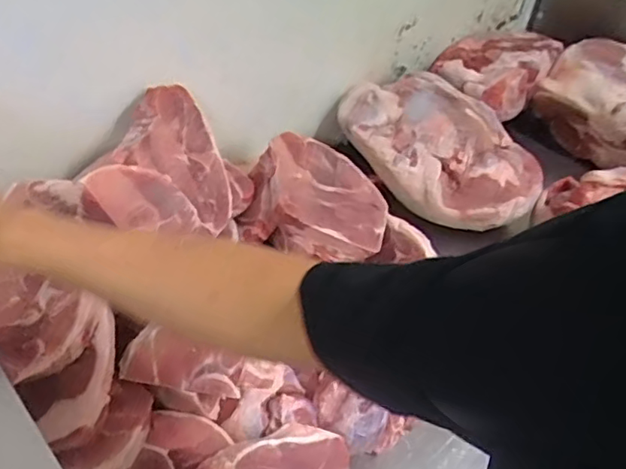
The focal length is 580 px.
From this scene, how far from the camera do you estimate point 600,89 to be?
3.459 feet

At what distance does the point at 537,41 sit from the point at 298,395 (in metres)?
0.84

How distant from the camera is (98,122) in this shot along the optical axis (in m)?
0.76

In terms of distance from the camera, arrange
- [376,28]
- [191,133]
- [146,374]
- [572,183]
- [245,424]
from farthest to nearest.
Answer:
1. [376,28]
2. [572,183]
3. [191,133]
4. [245,424]
5. [146,374]

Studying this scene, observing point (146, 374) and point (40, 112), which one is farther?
point (40, 112)

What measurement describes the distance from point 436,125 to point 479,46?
35.2 cm

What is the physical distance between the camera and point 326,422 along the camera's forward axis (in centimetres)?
72.8

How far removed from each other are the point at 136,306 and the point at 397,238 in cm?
52.5

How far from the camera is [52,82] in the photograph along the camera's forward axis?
0.72 metres

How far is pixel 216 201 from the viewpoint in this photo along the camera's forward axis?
0.78 metres

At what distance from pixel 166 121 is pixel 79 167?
0.15 m

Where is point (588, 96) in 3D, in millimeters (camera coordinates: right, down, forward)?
(478, -240, 1056)

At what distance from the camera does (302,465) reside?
65.1 cm

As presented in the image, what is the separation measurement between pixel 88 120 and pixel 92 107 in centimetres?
1.9

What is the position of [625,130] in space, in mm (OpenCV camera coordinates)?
(529, -176, 1030)

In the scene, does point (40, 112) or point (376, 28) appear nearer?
point (40, 112)

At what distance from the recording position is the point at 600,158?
1.09 metres

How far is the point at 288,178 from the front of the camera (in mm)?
846

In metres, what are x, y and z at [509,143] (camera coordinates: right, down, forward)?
(0.324, -0.151, 0.993)

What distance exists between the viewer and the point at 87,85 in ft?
2.43

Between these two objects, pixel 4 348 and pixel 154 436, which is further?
pixel 154 436

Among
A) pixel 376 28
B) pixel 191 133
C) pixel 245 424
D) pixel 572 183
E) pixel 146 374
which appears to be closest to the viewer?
pixel 146 374

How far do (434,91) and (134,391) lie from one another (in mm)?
669
